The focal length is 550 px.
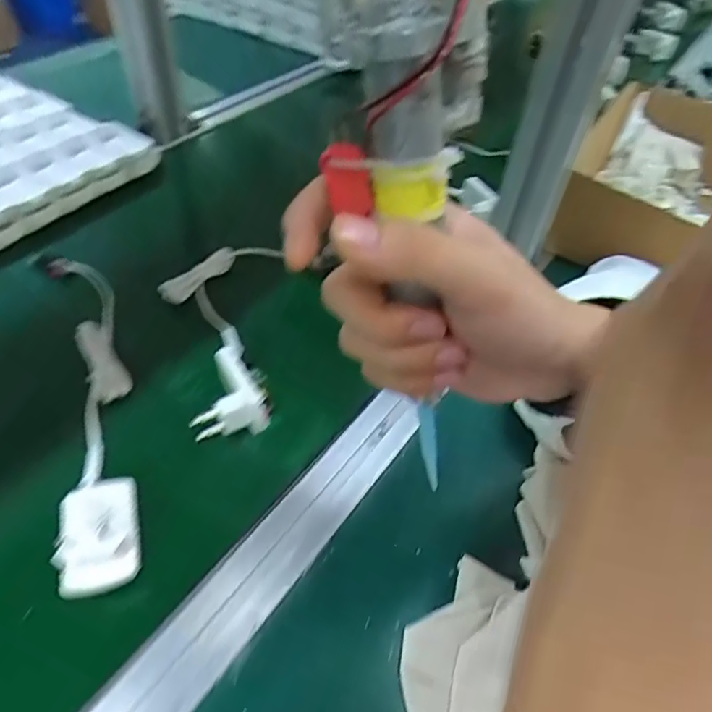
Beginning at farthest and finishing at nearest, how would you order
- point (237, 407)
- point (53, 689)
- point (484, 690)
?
point (53, 689) → point (237, 407) → point (484, 690)

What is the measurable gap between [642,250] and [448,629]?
429 millimetres

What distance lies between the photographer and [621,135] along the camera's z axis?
632 millimetres

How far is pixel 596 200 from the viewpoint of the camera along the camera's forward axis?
48.8 cm

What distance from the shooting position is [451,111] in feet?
0.629

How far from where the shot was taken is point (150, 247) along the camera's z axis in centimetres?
65.1

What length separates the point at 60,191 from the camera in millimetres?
558

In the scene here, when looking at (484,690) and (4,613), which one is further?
(4,613)

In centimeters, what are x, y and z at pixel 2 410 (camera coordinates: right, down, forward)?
(-30.2, 4.7, 47.1)

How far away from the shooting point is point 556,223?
518mm

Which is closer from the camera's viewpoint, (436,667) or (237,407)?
(436,667)

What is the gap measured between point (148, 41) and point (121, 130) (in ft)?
0.315

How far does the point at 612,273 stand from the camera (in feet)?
1.542

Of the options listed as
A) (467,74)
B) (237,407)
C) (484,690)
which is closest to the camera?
(467,74)

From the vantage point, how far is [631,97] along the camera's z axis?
24.03 inches

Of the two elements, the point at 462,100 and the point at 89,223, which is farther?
the point at 89,223

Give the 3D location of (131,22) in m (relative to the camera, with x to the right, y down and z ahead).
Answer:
(-0.237, -0.352, 0.583)

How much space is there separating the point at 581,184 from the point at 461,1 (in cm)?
35.9

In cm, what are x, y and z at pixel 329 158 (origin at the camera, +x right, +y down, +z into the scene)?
(-0.9, -6.9, 19.4)

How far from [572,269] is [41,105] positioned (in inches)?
24.75

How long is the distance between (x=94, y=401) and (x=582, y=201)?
43.7 cm

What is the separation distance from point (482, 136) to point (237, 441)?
19.86 inches

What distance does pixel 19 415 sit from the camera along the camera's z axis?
0.474m
